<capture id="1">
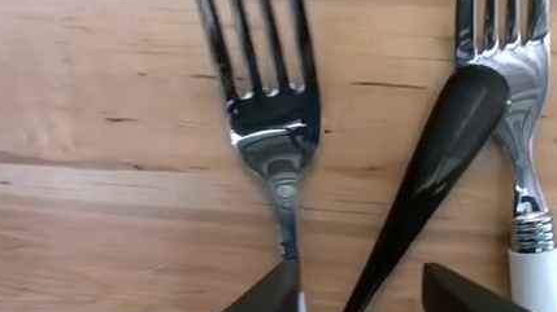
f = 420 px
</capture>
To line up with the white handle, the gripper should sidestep right.
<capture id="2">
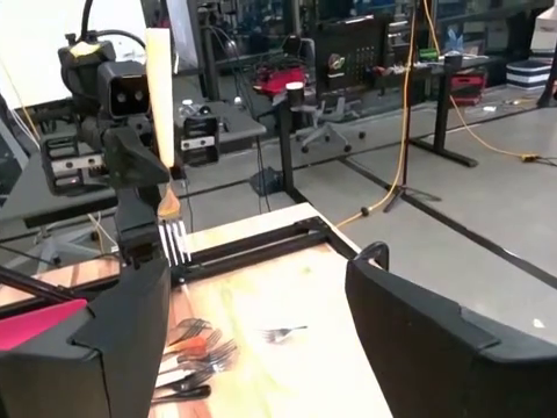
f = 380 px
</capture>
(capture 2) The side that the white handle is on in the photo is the left.
